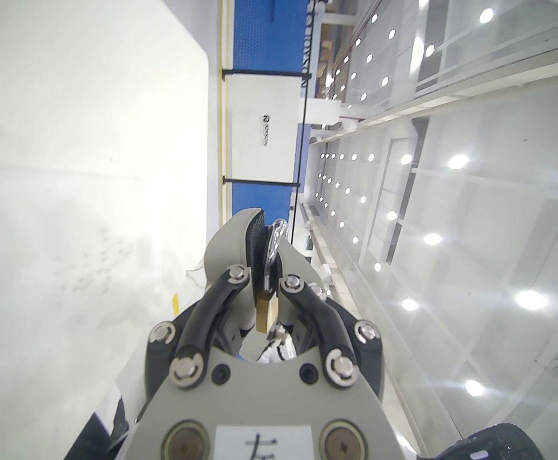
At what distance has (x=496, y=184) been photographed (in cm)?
301.1

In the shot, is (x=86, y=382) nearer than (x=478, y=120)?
Yes

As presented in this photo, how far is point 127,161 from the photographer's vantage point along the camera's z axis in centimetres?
29.7

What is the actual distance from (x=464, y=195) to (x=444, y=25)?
3172 millimetres

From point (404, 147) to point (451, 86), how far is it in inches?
66.62

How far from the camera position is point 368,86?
549.7 centimetres

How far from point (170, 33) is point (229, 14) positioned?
2.837m

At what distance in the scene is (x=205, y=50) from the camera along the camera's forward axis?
1966mm

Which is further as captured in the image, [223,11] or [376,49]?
[376,49]

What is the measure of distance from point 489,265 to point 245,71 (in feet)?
14.929

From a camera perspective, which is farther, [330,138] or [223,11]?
[330,138]

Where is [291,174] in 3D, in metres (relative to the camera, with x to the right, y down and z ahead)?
(0.276, -0.752, 2.856)

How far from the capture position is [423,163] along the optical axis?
169.76 inches

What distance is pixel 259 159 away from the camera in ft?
9.176

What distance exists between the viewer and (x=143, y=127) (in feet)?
1.054

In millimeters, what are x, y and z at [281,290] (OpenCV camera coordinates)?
(5, 27, 94)

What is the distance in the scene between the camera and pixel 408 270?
4.550 m

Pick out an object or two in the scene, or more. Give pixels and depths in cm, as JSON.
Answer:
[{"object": "silver shackle", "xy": [276, 237], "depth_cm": 12.0}]
